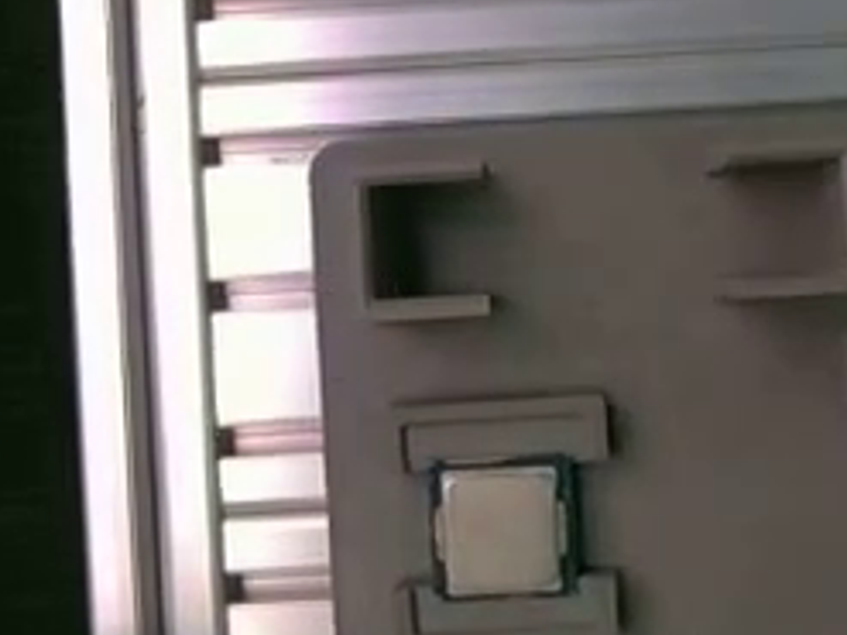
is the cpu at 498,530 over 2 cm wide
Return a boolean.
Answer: true
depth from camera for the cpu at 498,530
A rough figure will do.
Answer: 35 cm
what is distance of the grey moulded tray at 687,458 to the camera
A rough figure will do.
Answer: 37 cm
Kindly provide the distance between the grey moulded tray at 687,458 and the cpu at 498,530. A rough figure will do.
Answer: 6 cm
